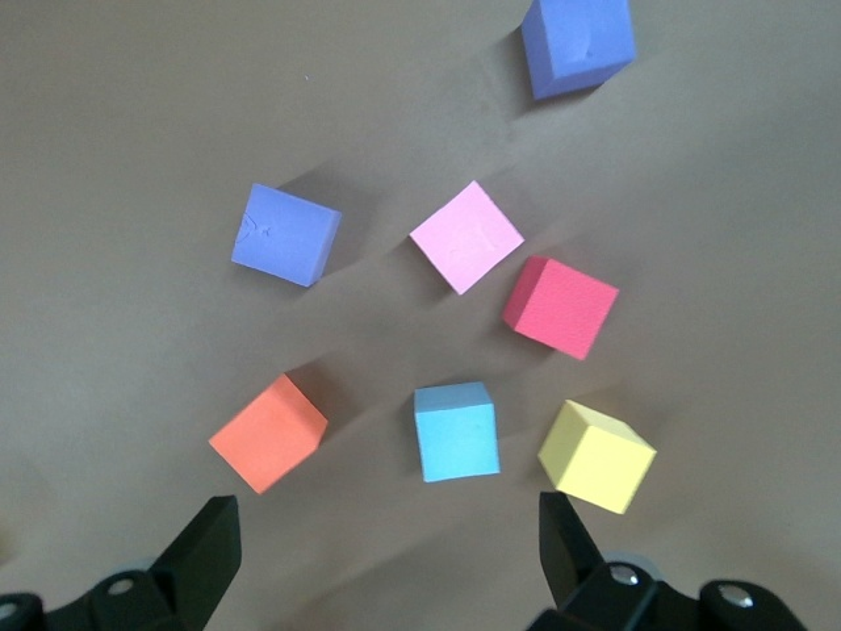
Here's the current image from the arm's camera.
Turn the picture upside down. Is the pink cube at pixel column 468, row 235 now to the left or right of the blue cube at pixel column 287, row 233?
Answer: left
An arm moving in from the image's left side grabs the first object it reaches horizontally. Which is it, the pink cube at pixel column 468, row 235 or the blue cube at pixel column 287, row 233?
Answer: the blue cube
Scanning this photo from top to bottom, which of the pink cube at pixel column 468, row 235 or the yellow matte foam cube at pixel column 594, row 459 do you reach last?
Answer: the yellow matte foam cube
